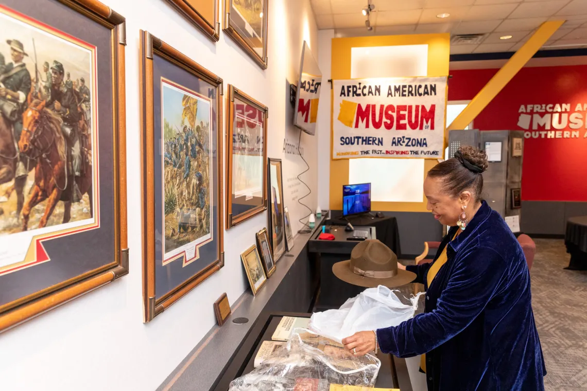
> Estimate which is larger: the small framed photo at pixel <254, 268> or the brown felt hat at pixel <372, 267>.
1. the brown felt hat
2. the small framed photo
1. the brown felt hat
